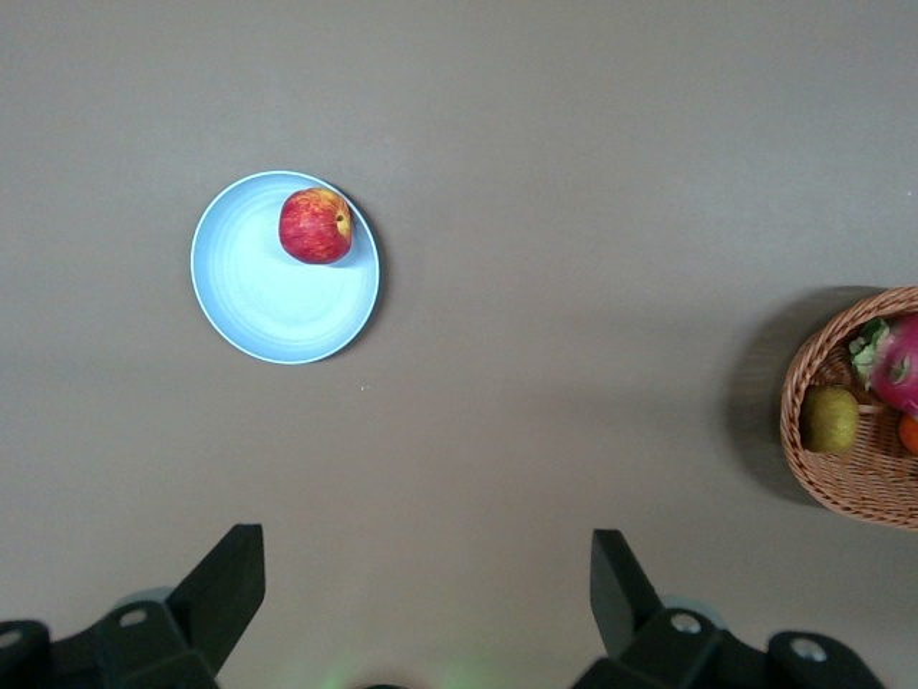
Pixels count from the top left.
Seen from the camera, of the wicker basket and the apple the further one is the wicker basket.
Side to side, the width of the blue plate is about 198 millimetres.
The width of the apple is 66 millimetres.
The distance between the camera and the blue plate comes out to 604 millimetres.
